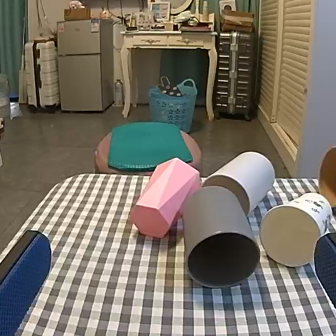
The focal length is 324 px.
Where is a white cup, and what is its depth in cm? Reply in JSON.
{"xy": [246, 180], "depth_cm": 38.5}
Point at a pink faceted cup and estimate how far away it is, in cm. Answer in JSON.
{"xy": [164, 204], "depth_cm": 36.5}
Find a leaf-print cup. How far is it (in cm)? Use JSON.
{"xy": [293, 230], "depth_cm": 31.2}
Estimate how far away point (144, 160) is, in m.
0.688
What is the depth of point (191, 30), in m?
2.397
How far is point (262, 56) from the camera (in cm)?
257.1
